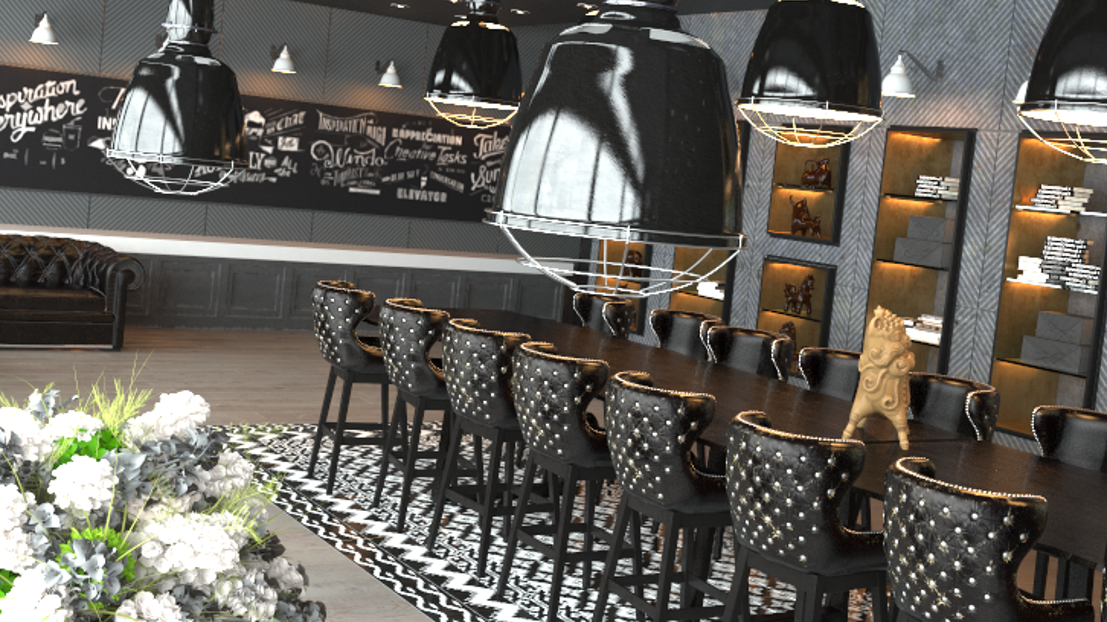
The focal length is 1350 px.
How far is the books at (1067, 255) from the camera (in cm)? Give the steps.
Edge pixels: (1043, 256), (1086, 254)
Actual span ≈ 25.6 cm
Apparent span = sqrt((1086 - 1043)^2 + (256 - 254)^2) = 43 px
Depth = focal length * actual span / apparent span = 1350 * 25.6 / 43 = 803.7 cm
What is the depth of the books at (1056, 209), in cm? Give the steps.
Edge pixels: (1035, 206), (1085, 209)
Actual span ≈ 29.8 cm
Apparent span = sqrt((1085 - 1035)^2 + (209 - 206)^2) = 50 px
Depth = focal length * actual span / apparent span = 1350 * 29.8 / 50 = 804.6 cm
